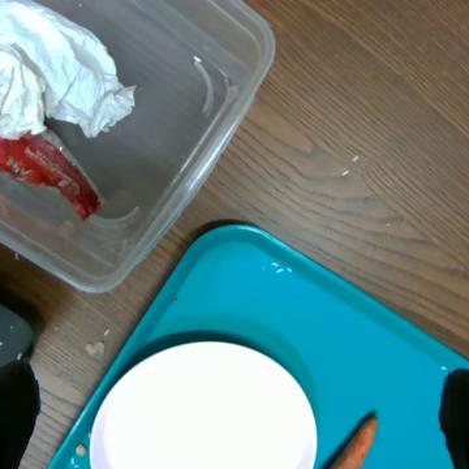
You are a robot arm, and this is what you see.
0.5m forward along the gripper axis — would that still leave it short of the red wrapper?
Answer: no
Along the gripper's axis, how far is the tissue located at (38, 63) ahead of the jaws? [meters] Round it.
Answer: 0.23
How far sideways must you move the gripper to be aligned with the red wrapper? [meters] Round it.
Answer: 0.15 to the left
What left-right shift would put the TCP in line with the tissue located at (38, 63)? [meters] Round it.
Answer: 0.13 to the left
How much more must the gripper move forward for its fingers to be level with the plate located at (206, 409)? [meters] Round it.
Answer: 0.19
